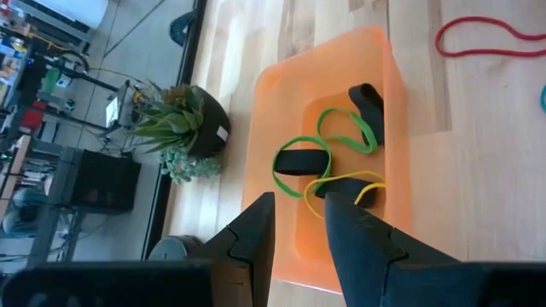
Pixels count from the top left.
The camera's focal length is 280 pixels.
**Question:** A vertical line starts at the photo's centre and slides sideways. To reach a side edge without ever crossing the potted plant at pixel (x=184, y=124), which way should it slide, left or right?
1: right
2: left
**Answer:** 1: right

**Question:** If the robot kept only the right half of the image, would the potted plant at pixel (x=184, y=124) still be visible?
1: no
2: yes
**Answer:** 1: no

